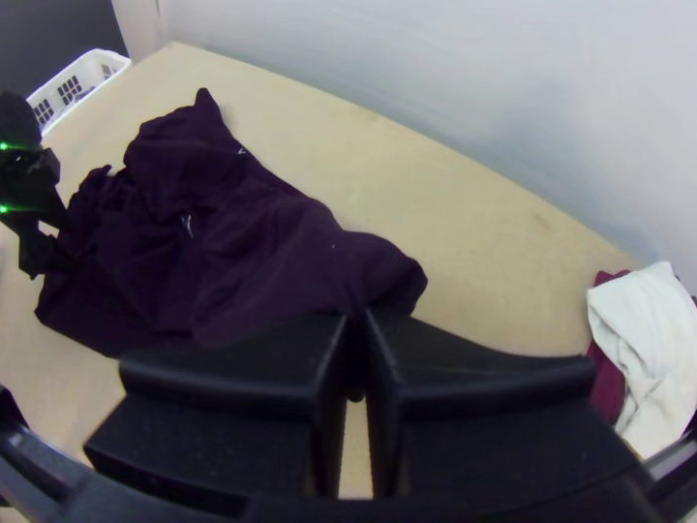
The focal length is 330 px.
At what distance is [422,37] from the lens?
0.45 m

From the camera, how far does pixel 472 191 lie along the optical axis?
16.57 inches

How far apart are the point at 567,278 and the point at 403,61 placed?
1.470 ft

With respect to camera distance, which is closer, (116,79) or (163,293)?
(163,293)

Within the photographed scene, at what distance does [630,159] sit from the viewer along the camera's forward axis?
374mm

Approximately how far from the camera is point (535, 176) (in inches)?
20.69

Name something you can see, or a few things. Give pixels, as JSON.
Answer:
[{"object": "t-shirt", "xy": [215, 233]}]

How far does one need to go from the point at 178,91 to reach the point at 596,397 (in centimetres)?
80.3

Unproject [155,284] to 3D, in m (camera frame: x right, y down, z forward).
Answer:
(-0.215, 0.031, 0.327)

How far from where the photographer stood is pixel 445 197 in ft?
1.36

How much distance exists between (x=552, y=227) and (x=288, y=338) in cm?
44.7

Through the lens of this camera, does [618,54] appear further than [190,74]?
No

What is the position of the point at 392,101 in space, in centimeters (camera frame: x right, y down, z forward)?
(8.5, -31.1, 59.1)

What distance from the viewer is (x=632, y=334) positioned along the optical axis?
0.26 m

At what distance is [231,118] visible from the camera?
1.556ft

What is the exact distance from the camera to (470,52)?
423 millimetres

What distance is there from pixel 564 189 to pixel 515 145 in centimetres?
12.6
